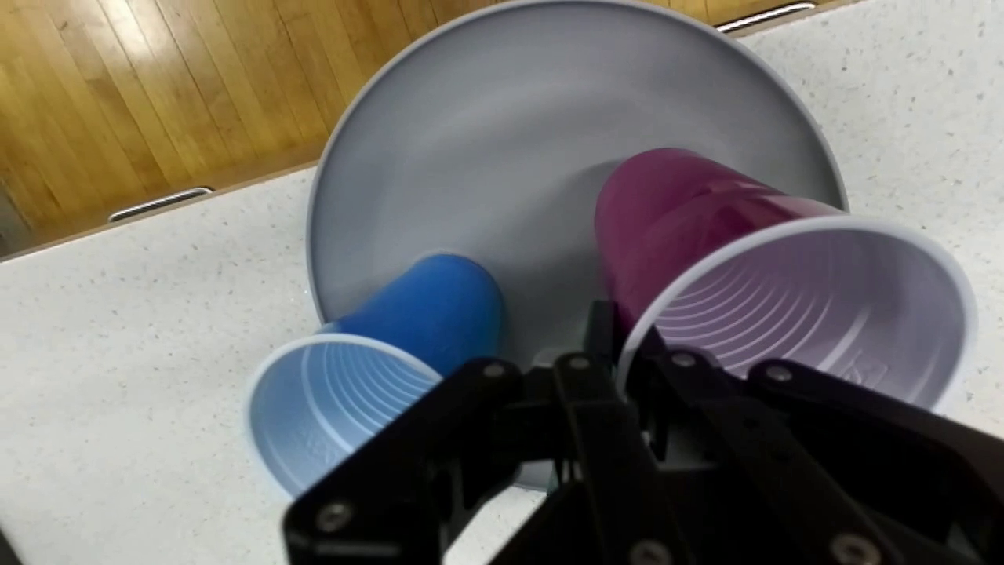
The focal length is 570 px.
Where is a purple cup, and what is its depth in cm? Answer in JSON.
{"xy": [762, 275], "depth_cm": 21.4}
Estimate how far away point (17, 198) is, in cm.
134.1
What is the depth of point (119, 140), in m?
1.250
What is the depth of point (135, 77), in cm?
118.9
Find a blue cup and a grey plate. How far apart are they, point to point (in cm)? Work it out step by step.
Blue cup: pixel (343, 377), depth ≈ 25.9 cm
Grey plate: pixel (486, 134), depth ≈ 27.3 cm
Gap across the image ≈ 13.0 cm
Depth gap = 27.3 - 25.9 = 1.4 cm
Distance = sqrt(gap across the image^2 + depth gap^2) = sqrt(13.0^2 + 1.4^2) = 13.1 cm
